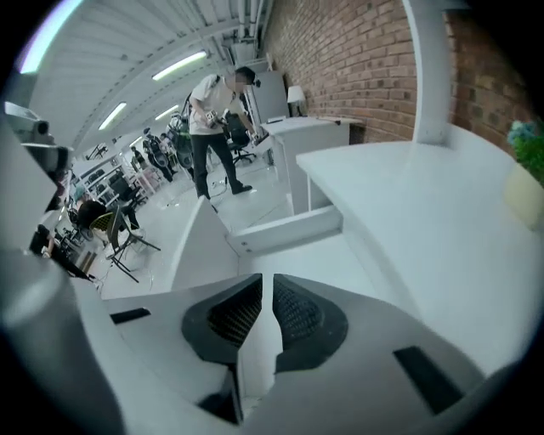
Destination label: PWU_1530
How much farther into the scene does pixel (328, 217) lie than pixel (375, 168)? by 14.2 centimeters
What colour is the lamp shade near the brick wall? The lamp shade is white.
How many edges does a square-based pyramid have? A square-based pyramid has eight edges.
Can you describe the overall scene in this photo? A gripper with dark ridged pads is held over an open white drawer beside a white tabletop. Beyond it, someone in a light top and dark trousers leans towards another white desk near a brick wall. The rest of the large, bright room has chairs, equipment and more people under strip lights.
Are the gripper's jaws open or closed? Slightly open
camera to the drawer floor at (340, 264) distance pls It's roughly 25.8 centimeters from the lens.
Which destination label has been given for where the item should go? PWU_1530
